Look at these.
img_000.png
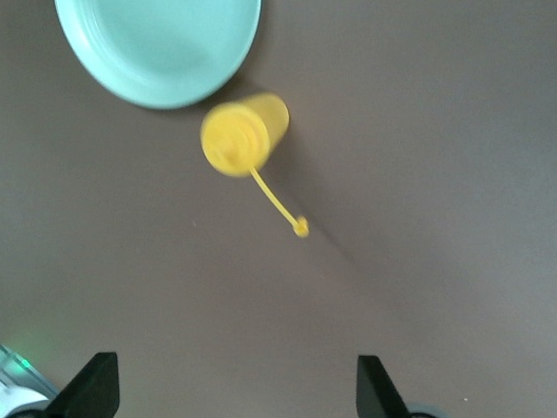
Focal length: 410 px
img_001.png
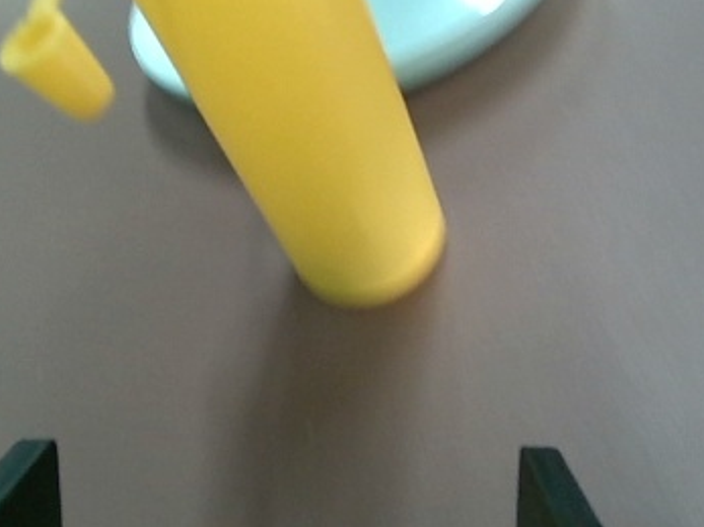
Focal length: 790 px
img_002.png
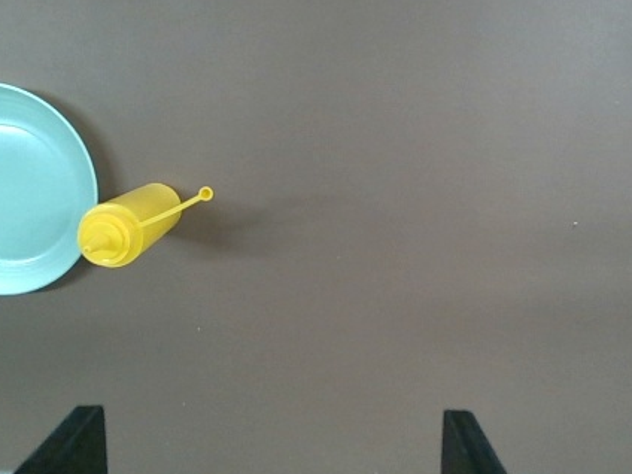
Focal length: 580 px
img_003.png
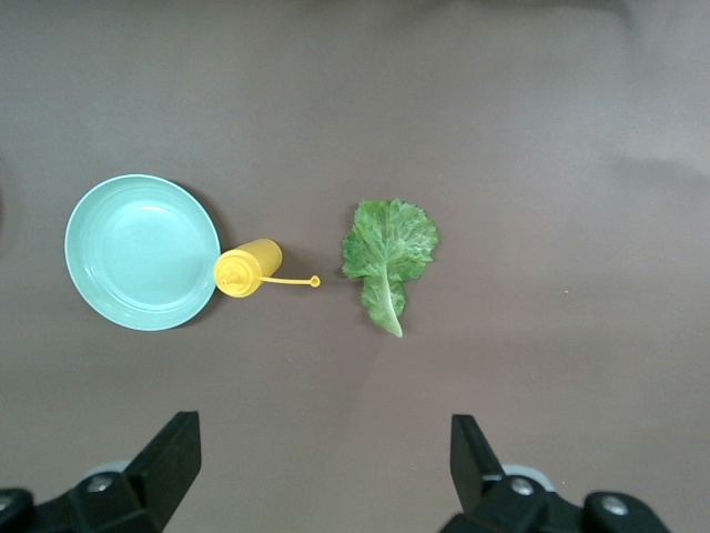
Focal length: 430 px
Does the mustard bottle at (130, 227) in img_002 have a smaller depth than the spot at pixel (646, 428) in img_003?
yes

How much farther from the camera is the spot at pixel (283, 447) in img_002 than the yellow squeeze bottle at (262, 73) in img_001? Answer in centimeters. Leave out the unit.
43.9

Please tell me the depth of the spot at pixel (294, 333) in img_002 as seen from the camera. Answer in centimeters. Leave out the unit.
57.7

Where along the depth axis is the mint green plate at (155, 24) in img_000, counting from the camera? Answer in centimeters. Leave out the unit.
39.3

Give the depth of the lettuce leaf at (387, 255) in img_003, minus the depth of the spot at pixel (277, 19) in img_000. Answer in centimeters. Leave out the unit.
16.0

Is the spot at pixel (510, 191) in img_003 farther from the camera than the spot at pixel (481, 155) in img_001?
yes

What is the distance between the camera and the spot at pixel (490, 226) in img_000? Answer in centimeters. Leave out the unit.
41.0

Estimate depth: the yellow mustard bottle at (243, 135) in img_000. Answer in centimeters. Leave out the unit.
26.9

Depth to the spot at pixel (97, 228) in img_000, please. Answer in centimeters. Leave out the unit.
48.2

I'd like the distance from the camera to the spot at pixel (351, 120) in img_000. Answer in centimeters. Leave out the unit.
39.8

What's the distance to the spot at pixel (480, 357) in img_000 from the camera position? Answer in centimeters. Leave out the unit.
45.8

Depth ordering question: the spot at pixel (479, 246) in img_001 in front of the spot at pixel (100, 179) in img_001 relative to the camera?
yes

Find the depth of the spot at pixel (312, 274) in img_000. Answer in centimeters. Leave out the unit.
45.6

